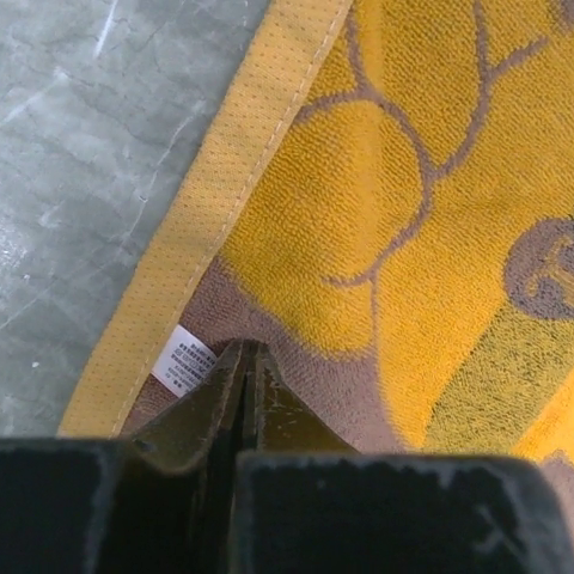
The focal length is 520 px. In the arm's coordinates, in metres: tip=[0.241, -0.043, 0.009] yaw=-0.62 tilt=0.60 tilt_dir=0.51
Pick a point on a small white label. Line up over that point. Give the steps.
Small white label: pixel (187, 359)
Going straight down, the gripper lands at: (248, 345)
Error right in the image ≈ -0.019 m
Error up in the image ≈ -0.001 m
Image right, in the arm's axes = (cos(yaw), sin(yaw)) = (cos(-0.62), sin(-0.62)) = (0.814, -0.581)
Image up, in the arm's axes = (-sin(yaw), cos(yaw)) = (0.581, 0.814)
Move = error right * image right + error up * image up = -0.019 * (0.814, -0.581) + (-0.001) * (0.581, 0.814) = (-0.016, 0.010) m
Goal = tip + move = (0.241, -0.043) + (-0.016, 0.010) = (0.225, -0.033) m
Distance to move = sqrt((-0.016)^2 + 0.010^2) = 0.019 m
Already lined up (within 0.02 m)? 0.019 < 0.02, so yes
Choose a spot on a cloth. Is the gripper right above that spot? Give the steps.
Cloth: pixel (494, 266)
Going straight down, the gripper lands at: (248, 345)
Error right in the image ≈ 0.080 m
Error up in the image ≈ 0.019 m
Image right, in the arm's axes = (cos(yaw), sin(yaw)) = (cos(-0.62), sin(-0.62)) = (0.814, -0.581)
Image up, in the arm's axes = (-sin(yaw), cos(yaw)) = (0.581, 0.814)
Move = error right * image right + error up * image up = 0.080 * (0.814, -0.581) + 0.019 * (0.581, 0.814) = (0.076, -0.031) m
Goal = tip + move = (0.241, -0.043) + (0.076, -0.031) = (0.317, -0.074) m
Distance to move = sqrt(0.076^2 + (-0.031)^2) = 0.082 m
Lined up (within 0.02 m)? 0.082 >= 0.02, so no
